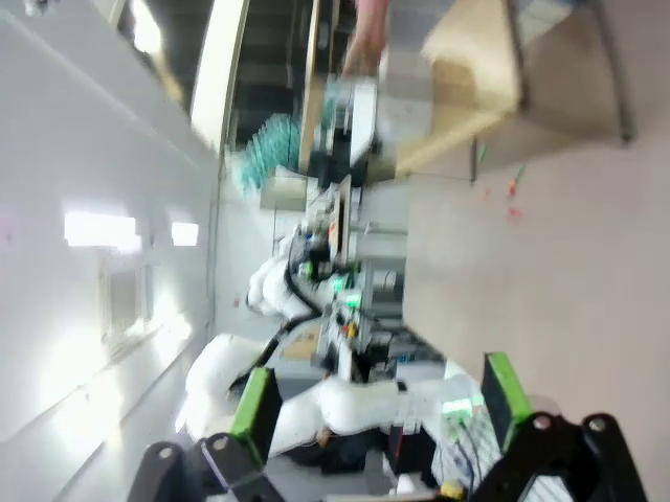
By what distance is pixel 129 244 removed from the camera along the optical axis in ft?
9.238

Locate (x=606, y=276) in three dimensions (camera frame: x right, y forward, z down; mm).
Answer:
(313, 345, 18)

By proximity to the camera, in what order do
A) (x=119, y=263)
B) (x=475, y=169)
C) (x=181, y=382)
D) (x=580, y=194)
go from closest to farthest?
(x=580, y=194) → (x=475, y=169) → (x=119, y=263) → (x=181, y=382)

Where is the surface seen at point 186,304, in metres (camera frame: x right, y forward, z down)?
(-1.715, 4.436, 0.542)

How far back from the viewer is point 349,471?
2647mm

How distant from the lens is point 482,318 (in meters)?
0.635

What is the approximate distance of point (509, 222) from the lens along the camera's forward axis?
1.841 feet

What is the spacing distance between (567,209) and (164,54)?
6246 mm

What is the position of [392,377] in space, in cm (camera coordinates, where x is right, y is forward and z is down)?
(42.4, 237.3, 75.7)

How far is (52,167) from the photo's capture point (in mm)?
1694

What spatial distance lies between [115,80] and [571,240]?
2805 millimetres

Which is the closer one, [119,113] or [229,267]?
[119,113]

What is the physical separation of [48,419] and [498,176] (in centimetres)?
236.7

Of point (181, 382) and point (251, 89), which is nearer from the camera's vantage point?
point (181, 382)

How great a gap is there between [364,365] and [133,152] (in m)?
2.426

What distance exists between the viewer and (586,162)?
37.6 cm

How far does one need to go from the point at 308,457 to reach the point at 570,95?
2.757m

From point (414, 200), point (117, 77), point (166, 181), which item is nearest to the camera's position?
point (414, 200)

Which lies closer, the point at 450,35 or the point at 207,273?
the point at 450,35

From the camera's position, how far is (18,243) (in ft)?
4.756

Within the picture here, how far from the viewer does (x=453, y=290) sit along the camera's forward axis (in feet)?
2.506

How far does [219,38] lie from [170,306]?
4164 mm

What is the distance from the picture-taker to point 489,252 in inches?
24.63
